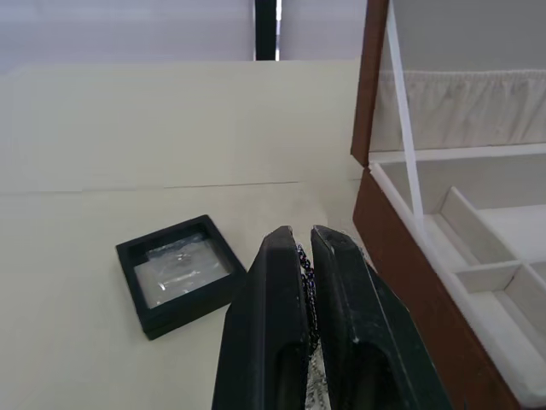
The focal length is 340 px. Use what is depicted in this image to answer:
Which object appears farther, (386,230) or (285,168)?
(285,168)

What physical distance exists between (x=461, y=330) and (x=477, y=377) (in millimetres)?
19

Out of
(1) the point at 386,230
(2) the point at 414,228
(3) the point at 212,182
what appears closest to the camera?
(2) the point at 414,228

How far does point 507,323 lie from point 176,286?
0.20 meters

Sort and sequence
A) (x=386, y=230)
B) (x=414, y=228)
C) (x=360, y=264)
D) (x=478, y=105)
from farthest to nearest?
1. (x=478, y=105)
2. (x=386, y=230)
3. (x=414, y=228)
4. (x=360, y=264)

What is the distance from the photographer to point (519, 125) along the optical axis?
267 mm

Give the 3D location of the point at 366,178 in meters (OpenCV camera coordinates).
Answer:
(0.069, -0.019, 0.248)

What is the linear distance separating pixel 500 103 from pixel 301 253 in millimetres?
254

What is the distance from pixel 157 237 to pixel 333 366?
0.635 ft

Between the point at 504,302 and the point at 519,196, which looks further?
the point at 519,196

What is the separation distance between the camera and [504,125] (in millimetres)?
266

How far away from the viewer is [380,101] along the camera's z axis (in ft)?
0.80

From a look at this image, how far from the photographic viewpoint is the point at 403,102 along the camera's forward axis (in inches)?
8.75

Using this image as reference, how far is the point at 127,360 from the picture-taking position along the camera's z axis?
185mm

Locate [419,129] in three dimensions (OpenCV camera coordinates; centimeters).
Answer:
(11.2, -5.8, 25.8)

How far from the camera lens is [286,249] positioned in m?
0.08

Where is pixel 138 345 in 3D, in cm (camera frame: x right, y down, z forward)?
(-7.7, 8.1, 19.2)

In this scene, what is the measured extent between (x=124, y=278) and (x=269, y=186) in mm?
145

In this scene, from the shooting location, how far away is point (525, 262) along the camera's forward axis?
7.83 inches

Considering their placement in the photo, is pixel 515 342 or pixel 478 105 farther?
pixel 478 105

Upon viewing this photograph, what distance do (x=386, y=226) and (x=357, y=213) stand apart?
48 millimetres

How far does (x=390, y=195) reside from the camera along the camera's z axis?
0.22m

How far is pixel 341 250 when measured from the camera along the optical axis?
77mm
